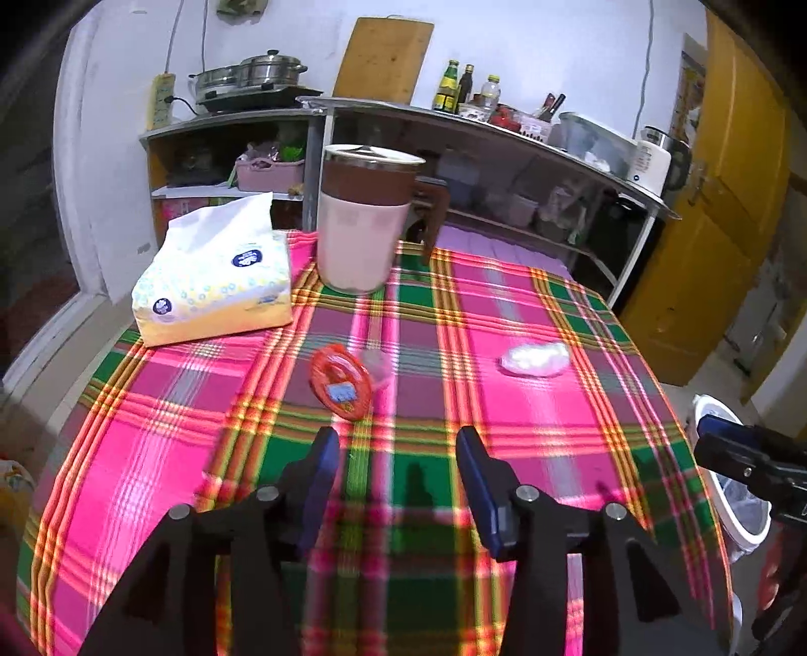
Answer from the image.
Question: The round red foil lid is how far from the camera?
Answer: Roughly 0.184 m.

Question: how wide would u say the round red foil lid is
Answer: Roughly 0.048 m.

